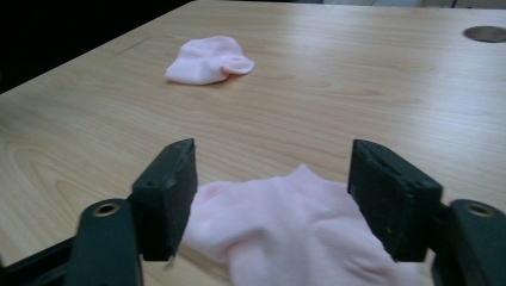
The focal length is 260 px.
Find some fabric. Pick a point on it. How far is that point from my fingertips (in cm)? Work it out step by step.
Where the fingertips would meet: pixel (273, 157), depth ~ 11.2 cm
Fabric: pixel (211, 58), depth ~ 31.5 cm
Ahead = object depth - fingertip depth = 31.5 - 11.2 = 20.3 cm
Right of the fingertips ~ -5.8 cm
Down from the fingertips ~ -10.8 cm
Total distance = sqrt(ahead**2 + right**2 + down**2) = sqrt(20.3**2 + (-5.8)**2 + (-10.8)**2) = 23.7 cm
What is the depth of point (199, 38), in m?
0.421
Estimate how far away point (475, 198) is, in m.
0.159
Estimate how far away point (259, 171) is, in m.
0.199
